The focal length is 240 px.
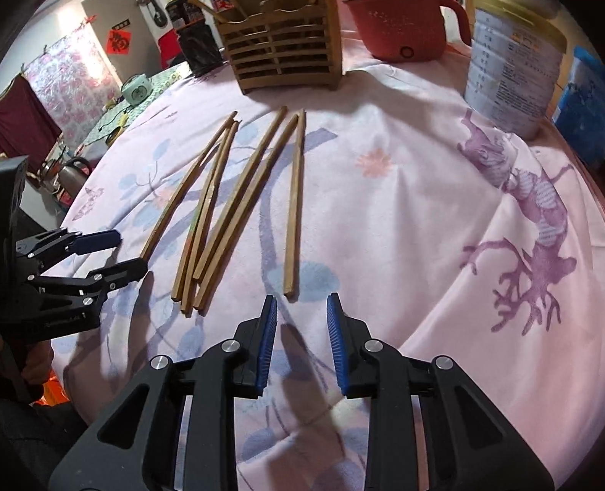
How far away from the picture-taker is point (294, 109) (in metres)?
0.236

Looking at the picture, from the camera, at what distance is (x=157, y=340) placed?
0.136 m

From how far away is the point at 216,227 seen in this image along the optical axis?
0.556ft

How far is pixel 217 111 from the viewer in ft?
0.885

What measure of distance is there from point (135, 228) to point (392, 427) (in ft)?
0.816

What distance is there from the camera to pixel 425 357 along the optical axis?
0.107 m

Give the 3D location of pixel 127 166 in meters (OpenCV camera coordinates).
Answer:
(-0.252, -0.112, 0.255)

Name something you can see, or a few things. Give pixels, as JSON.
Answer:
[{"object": "red pot", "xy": [400, 28]}, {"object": "tall tin", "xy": [511, 70]}]

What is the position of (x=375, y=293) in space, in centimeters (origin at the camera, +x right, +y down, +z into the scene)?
(4.2, 2.8, 13.0)

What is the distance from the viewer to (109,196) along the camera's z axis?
0.763ft

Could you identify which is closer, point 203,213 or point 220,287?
point 220,287

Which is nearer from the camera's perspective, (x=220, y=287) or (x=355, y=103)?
(x=220, y=287)

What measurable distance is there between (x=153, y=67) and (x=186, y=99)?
2.771 m

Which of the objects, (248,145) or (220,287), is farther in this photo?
(248,145)

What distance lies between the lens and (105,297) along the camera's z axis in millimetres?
122

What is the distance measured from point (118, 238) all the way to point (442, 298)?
0.918ft

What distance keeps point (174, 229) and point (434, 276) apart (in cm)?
20.2

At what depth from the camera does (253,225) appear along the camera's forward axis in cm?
16.8
